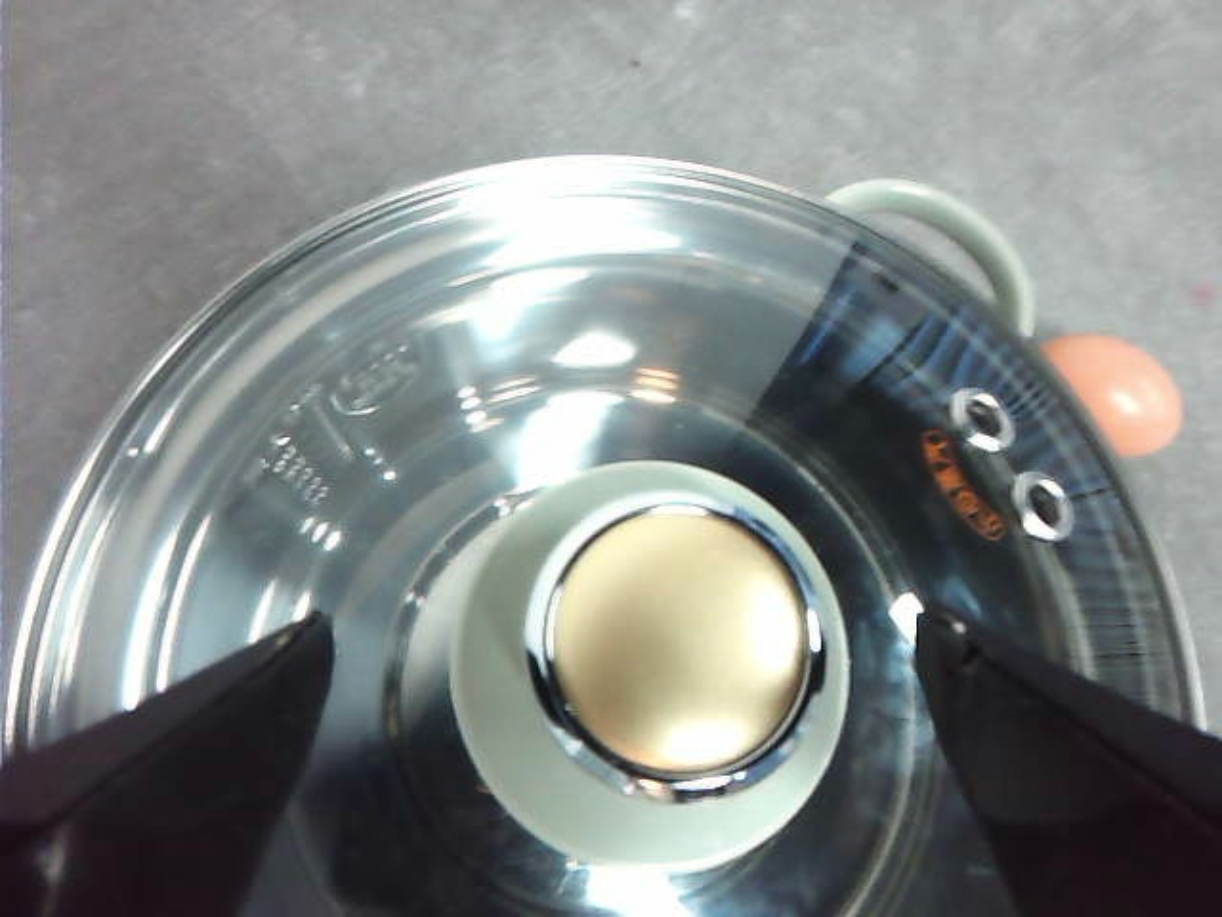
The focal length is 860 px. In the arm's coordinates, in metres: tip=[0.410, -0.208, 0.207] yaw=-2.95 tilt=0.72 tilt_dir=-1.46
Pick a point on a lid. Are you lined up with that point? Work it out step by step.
Lid: pixel (375, 440)
Going straight down, the gripper lands at: (624, 635)
Gap right in the picture ≈ -0.060 m
Gap up in the picture ≈ 0.064 m
Picture right, in the arm's axes = (cos(yaw), sin(yaw)) = (cos(-2.95), sin(-2.95)) = (-0.982, -0.190)
Picture up, in the arm's axes = (-sin(yaw), cos(yaw)) = (0.190, -0.982)
Move = gap right × picture right + gap up × picture up = -0.060 × (-0.982, -0.190) + 0.064 × (0.190, -0.982) = (0.071, -0.051) m
New position = tip + move = (0.410, -0.208) + (0.071, -0.051) = (0.481, -0.259) m
Length of the move = √(0.071² + (-0.051)²) = 0.087 m
Lined up (within 0.02 m)? 0.087 ≥ 0.02, so no
